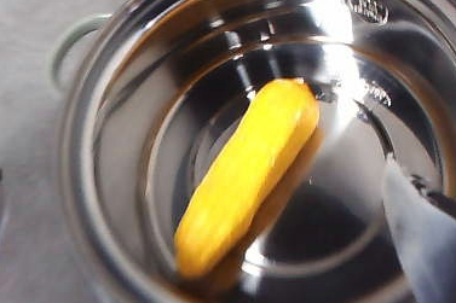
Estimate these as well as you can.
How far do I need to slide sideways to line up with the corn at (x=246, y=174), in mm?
27 mm right.

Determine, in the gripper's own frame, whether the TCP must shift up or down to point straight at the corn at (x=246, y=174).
Down.

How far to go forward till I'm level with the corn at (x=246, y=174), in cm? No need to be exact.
Roughly 16 cm.

